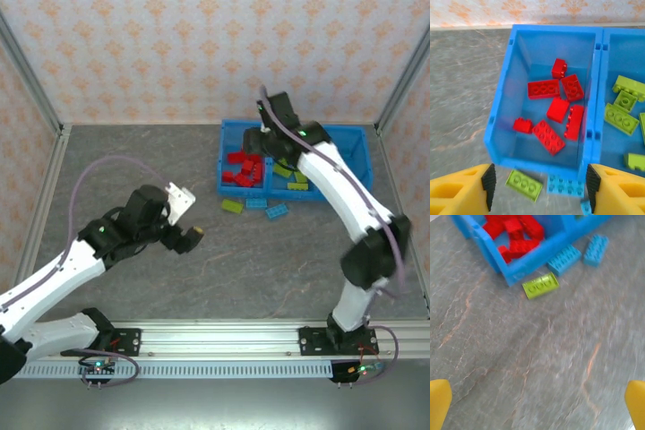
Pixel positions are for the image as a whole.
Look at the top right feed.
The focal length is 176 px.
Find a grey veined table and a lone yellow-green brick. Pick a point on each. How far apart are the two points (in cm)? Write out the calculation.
Grey veined table: at (439, 89), depth ≈ 42.3 cm
Lone yellow-green brick: at (524, 185), depth ≈ 32.1 cm
Gap across the image ≈ 28.4 cm
Depth gap = 42.3 - 32.1 = 10.2 cm
Straight-line distance = √(gap across the image² + depth gap²) = √(28.4² + 10.2²) = 30.2 cm
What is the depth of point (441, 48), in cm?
46.0
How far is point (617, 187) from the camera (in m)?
0.07
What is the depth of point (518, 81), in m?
0.34
